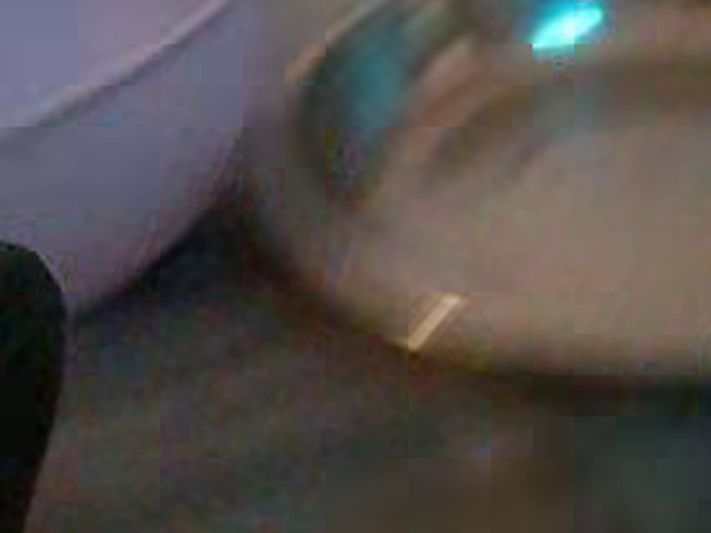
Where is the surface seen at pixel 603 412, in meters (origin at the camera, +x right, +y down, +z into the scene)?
(0.038, 0.022, 0.161)

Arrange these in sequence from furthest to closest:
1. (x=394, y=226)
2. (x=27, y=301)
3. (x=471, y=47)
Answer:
1. (x=471, y=47)
2. (x=394, y=226)
3. (x=27, y=301)

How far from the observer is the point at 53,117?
5.91 inches

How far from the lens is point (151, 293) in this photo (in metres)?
0.209

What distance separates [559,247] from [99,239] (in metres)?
0.083

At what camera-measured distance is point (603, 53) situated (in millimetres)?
231

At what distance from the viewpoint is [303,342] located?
0.619 ft

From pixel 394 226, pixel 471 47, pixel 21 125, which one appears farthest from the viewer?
pixel 471 47

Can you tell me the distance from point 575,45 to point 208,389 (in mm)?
114

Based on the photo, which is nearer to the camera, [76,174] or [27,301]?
[27,301]

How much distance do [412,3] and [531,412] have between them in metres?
0.102

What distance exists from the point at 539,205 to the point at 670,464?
0.217 feet

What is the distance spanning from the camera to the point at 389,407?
172 millimetres

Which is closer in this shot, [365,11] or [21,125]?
[21,125]

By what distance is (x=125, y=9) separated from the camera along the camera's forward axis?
0.784 ft

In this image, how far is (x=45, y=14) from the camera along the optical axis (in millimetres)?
245

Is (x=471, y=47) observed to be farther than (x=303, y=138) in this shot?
Yes

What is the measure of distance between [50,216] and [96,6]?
97 millimetres

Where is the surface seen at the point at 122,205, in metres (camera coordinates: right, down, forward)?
(-0.038, -0.010, 0.168)

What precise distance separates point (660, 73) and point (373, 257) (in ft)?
0.284

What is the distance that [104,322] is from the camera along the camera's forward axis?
0.673 ft

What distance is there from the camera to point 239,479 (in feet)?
0.546

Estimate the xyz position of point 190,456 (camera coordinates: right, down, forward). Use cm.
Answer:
(-2.8, 3.1, 17.3)
